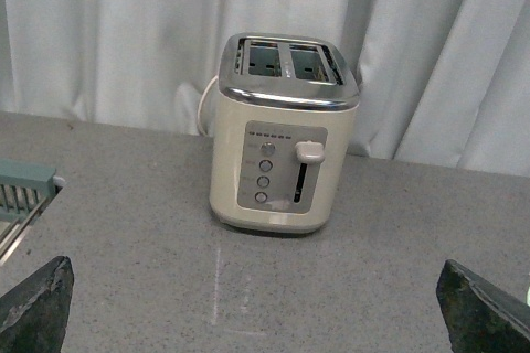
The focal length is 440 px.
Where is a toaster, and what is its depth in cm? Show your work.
Location: (288, 103)
Endpoints: (215, 128), (348, 139)
Span in pixels = √((348 - 215)² + (139 - 128)²) = 133 px
Real span ≈ 14.2 cm
Depth = focal length · real span / span in pixels = 440 · 14.2 / 133 = 47.0 cm
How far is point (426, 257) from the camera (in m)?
0.53
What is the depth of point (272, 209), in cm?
50.6
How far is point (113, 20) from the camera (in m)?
0.68
